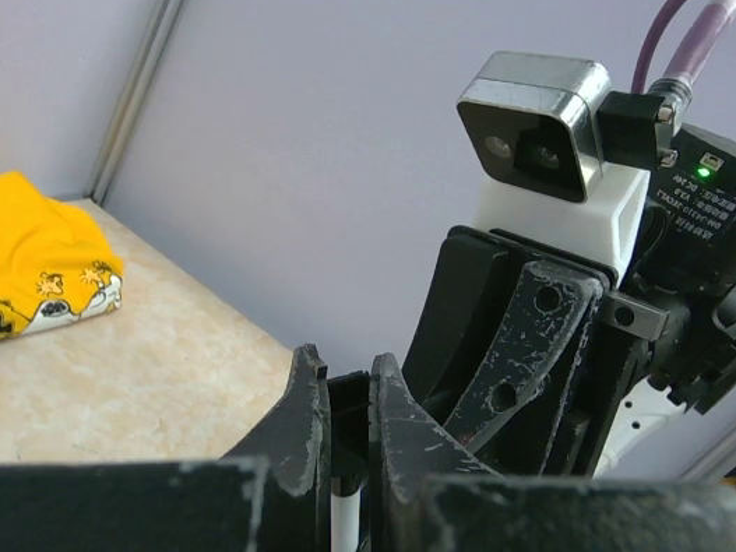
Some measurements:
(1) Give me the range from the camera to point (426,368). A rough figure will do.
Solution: 18cm
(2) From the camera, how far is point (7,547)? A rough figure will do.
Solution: 3cm
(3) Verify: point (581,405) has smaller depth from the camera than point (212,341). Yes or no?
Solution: yes
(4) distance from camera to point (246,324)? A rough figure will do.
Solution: 84cm
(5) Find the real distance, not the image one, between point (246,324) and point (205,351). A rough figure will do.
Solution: 12cm
